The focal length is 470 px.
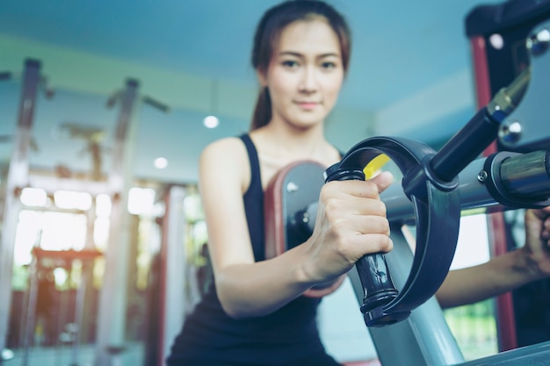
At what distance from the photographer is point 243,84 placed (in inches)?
98.3

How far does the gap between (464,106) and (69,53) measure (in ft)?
8.06

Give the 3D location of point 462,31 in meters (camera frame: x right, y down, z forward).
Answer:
(1.04, -0.84, 2.63)

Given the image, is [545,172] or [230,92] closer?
[545,172]

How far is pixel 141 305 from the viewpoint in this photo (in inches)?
107

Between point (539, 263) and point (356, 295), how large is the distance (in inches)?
7.1

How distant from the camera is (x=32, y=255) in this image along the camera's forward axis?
229cm

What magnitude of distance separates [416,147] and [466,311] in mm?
3597

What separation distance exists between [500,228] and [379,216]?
2.21 feet

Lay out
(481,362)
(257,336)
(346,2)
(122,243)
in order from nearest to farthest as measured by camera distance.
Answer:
(481,362)
(257,336)
(346,2)
(122,243)

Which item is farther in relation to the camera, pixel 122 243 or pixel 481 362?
pixel 122 243

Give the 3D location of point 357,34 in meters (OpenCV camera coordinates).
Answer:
(0.39, -0.70, 2.25)

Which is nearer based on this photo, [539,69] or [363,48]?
[539,69]

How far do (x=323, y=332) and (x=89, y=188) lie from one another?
1593 mm

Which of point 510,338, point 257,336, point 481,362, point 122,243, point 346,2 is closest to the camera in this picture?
point 481,362

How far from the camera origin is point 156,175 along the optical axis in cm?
282

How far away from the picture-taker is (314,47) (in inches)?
26.5

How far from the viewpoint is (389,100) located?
121 inches

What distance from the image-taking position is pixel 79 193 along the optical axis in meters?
2.33

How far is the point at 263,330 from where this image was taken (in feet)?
2.07

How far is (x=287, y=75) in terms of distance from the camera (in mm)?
678

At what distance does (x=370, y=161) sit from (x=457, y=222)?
0.08 meters

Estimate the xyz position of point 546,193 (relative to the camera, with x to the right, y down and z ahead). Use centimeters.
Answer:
(16, 1, 29)
